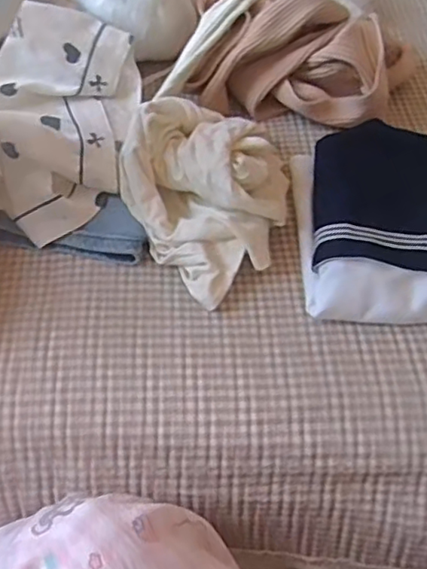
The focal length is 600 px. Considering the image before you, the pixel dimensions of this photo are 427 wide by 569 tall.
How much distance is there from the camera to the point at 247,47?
0.692 metres

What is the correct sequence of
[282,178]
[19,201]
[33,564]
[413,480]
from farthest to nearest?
[282,178], [19,201], [413,480], [33,564]

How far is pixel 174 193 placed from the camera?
66.2 cm

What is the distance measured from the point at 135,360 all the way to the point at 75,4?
456 mm

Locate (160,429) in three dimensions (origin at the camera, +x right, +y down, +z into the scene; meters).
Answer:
(-0.047, 0.125, 0.536)

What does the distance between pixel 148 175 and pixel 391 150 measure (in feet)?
0.859

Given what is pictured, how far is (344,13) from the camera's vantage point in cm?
72.5

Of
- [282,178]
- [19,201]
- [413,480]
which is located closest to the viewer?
[413,480]

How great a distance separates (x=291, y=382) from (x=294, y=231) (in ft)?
0.571

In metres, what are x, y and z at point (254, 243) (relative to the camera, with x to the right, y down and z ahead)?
(0.040, -0.041, 0.586)

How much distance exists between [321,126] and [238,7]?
6.92 inches

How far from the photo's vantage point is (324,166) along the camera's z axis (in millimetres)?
659

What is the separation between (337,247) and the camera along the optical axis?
0.588 meters

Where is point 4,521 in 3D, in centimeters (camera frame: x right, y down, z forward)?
(-19.6, 22.0, 57.9)

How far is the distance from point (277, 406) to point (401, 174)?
0.280 metres

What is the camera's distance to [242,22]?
0.703m

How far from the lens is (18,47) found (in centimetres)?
64.9

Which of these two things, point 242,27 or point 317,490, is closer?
point 317,490

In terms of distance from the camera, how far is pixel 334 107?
727 millimetres

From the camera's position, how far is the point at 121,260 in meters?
0.620

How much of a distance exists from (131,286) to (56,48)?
11.57 inches
